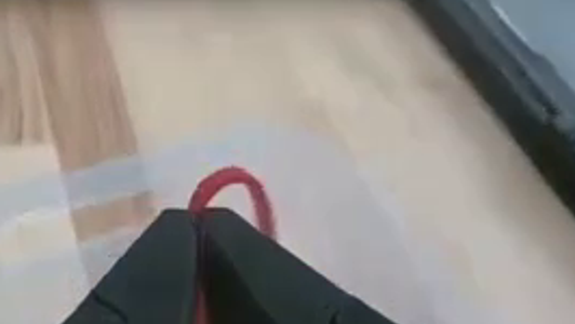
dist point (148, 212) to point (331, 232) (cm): 7
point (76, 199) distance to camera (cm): 26
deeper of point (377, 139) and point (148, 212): point (377, 139)
